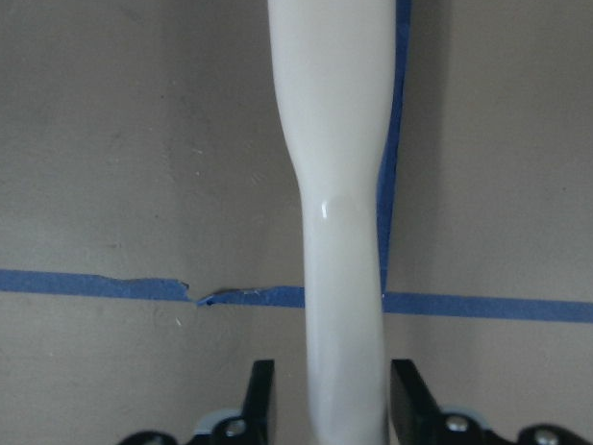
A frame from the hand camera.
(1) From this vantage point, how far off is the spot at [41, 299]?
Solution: approximately 199 mm
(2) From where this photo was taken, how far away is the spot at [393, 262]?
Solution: approximately 197 mm
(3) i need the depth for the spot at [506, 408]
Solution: approximately 209 mm
